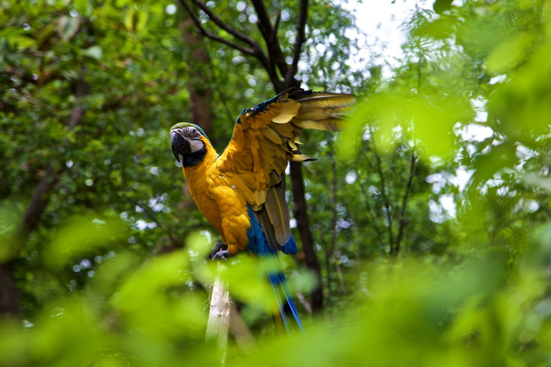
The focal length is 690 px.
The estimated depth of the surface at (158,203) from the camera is three hundred twenty-nine centimetres.
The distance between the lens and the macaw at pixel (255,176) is two hundred twenty-eight centimetres.
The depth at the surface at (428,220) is three hundred eighteen centimetres.
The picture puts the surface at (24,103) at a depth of three hundred thirty-six centimetres.
